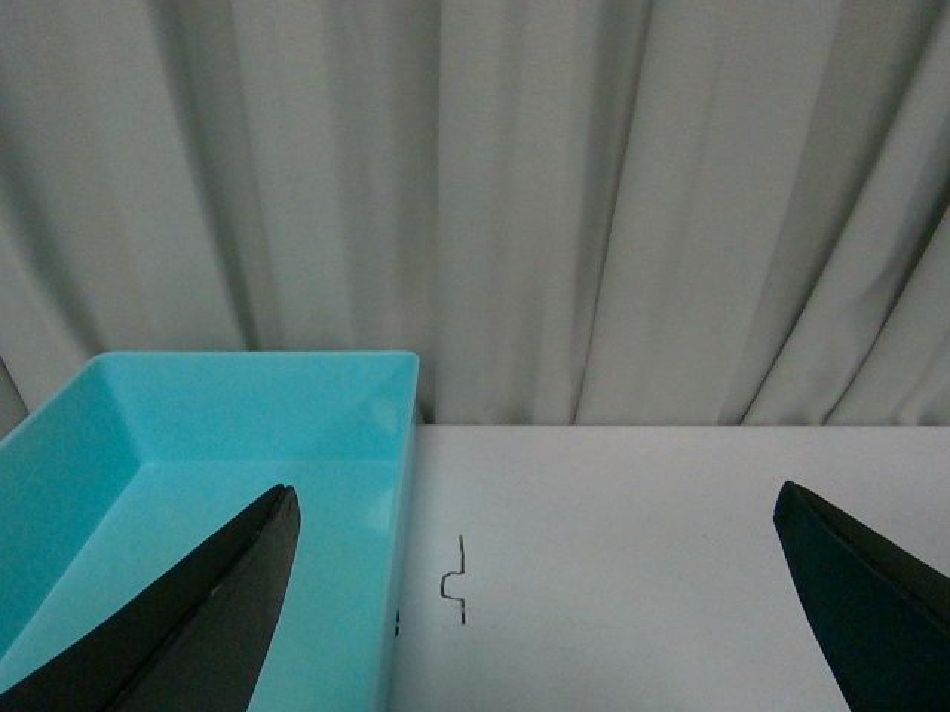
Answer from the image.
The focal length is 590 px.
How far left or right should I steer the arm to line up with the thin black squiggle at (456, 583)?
2.1 cm to the left

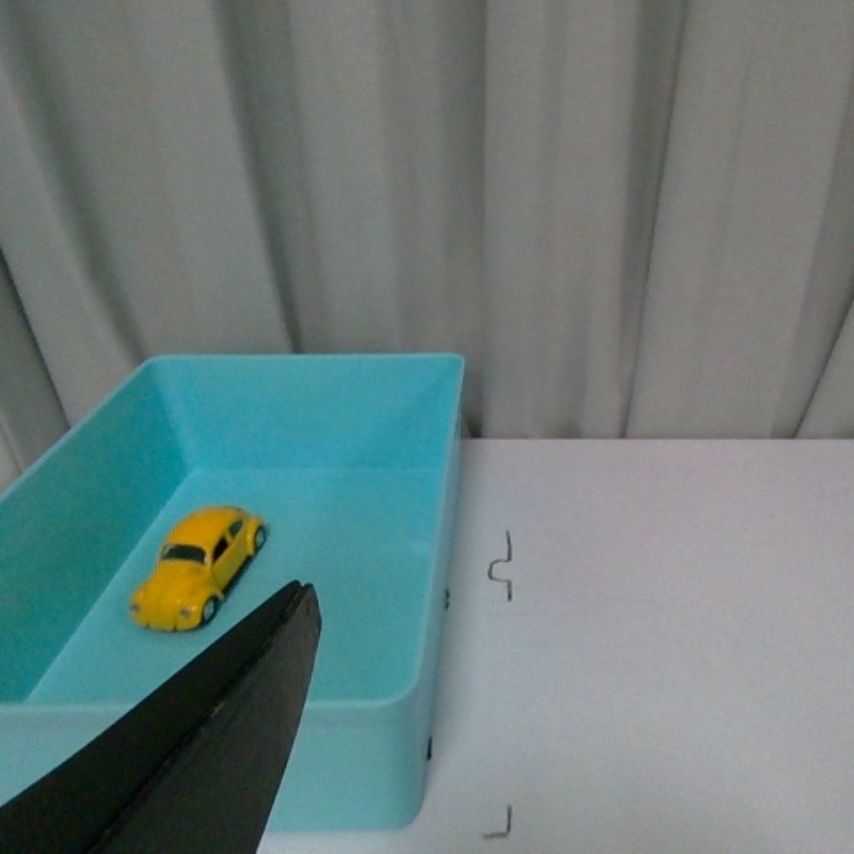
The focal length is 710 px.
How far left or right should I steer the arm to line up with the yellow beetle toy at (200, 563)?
20.9 cm to the left

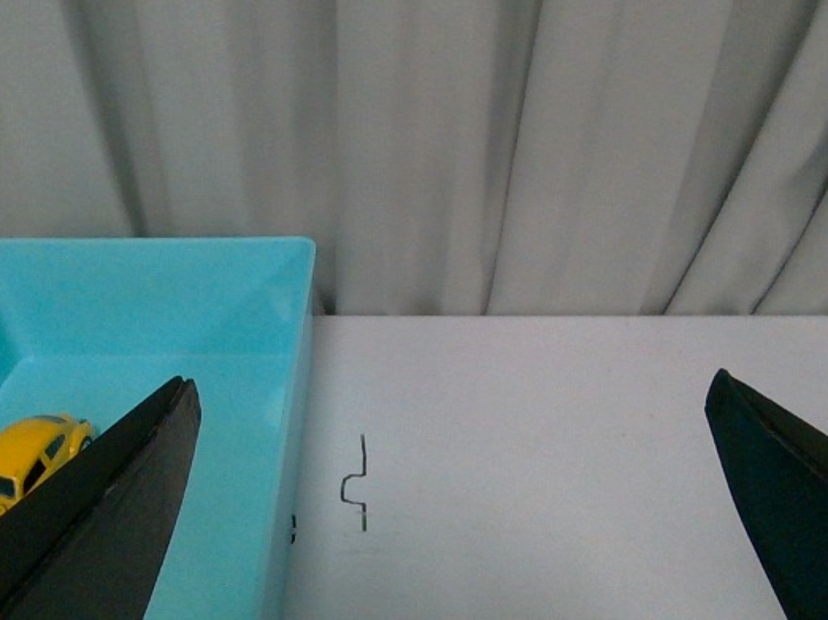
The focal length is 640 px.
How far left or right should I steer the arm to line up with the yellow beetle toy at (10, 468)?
21.5 cm to the left

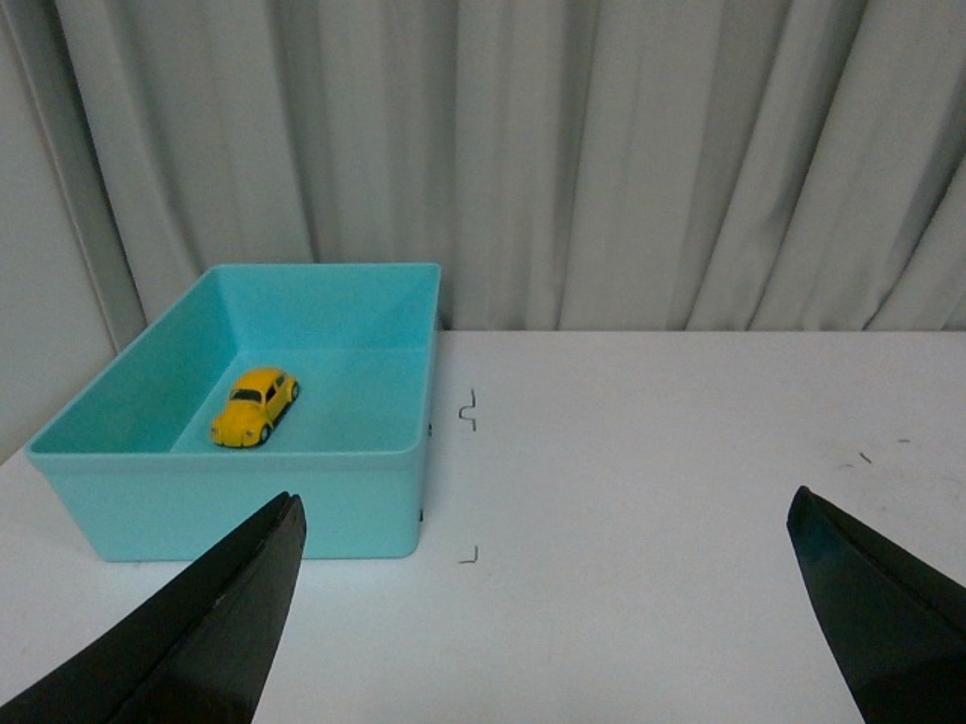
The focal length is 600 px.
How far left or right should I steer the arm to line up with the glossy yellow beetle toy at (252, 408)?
19.8 cm to the left

